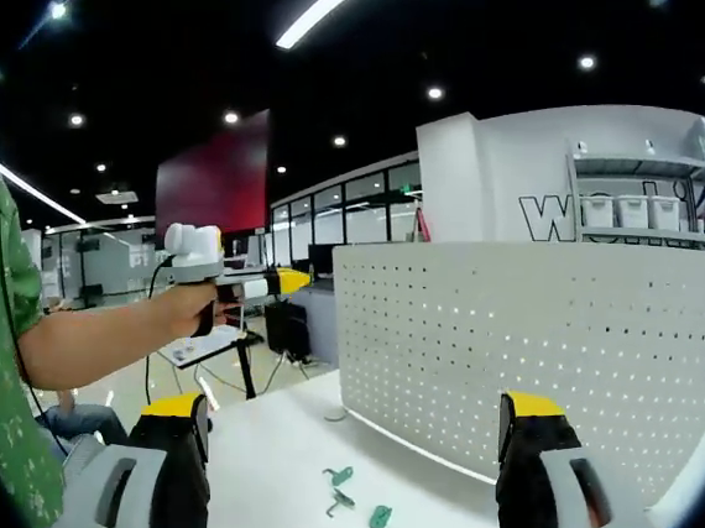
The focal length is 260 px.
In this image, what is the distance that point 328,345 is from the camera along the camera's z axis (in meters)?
2.48

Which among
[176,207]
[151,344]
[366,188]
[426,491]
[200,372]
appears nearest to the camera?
[151,344]

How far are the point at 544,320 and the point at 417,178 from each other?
148.41 inches

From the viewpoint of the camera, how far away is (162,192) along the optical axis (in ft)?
2.58

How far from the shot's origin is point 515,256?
0.26 m

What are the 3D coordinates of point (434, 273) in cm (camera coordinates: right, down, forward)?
(11.4, 1.3, 35.0)

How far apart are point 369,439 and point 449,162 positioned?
8.864 ft

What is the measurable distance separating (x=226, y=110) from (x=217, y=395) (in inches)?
126.37

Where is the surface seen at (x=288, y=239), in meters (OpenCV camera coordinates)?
(-1.445, -0.569, 5.808)

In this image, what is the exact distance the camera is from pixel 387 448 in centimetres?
39.6

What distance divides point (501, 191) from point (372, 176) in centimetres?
243.6

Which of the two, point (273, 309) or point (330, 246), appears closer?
point (273, 309)

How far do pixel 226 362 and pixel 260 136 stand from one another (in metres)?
2.71

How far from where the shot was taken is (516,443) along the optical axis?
5.6 centimetres

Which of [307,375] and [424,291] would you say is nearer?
[424,291]

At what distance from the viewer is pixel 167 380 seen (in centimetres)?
200.7

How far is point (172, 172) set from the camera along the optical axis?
76.4 cm

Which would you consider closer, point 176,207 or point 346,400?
point 346,400

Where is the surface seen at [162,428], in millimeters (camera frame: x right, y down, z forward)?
(-68, 57, 60)

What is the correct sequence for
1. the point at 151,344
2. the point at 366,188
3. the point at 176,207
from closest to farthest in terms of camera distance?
the point at 151,344 < the point at 176,207 < the point at 366,188

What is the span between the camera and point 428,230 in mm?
2767

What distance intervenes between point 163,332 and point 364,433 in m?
0.41

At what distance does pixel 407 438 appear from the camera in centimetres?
39.8
